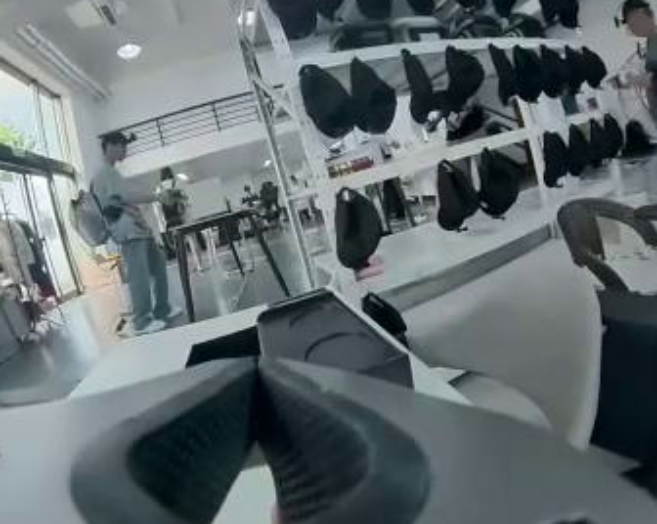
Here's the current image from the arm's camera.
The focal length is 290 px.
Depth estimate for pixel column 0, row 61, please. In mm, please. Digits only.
2168
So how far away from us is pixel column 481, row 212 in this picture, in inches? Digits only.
46.1
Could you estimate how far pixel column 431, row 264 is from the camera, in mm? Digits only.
1087
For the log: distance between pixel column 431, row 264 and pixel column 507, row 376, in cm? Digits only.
57.9
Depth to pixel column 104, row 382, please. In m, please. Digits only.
0.466
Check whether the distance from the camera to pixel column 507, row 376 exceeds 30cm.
Yes
